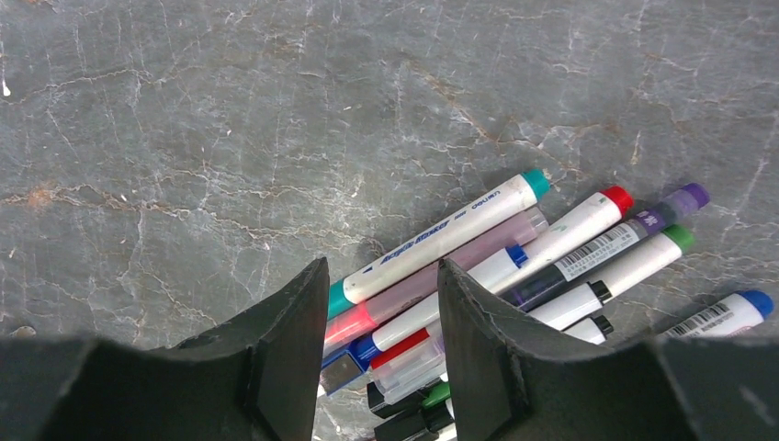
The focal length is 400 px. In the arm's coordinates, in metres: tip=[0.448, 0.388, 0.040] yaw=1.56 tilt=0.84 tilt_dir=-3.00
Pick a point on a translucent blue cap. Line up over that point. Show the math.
Translucent blue cap: at (755, 296)
Going straight down, the gripper lands at: (390, 259)
Gap right in the picture ≈ 0.135 m
Gap up in the picture ≈ -0.011 m
Picture right, in the arm's axes = (cos(yaw), sin(yaw)) = (cos(1.56), sin(1.56)) = (0.011, 1.000)
Picture up, in the arm's axes = (-sin(yaw), cos(yaw)) = (-1.000, 0.011)
Move = gap right × picture right + gap up × picture up = 0.135 × (0.011, 1.000) + (-0.011) × (-1.000, 0.011) = (0.012, 0.135) m
Target = tip + move = (0.448, 0.388) + (0.012, 0.135) = (0.460, 0.523) m
Distance to move = √(0.012² + 0.135²) = 0.136 m
Lined up before the move (within 0.02 m)? 0.136 ≥ 0.02, so no
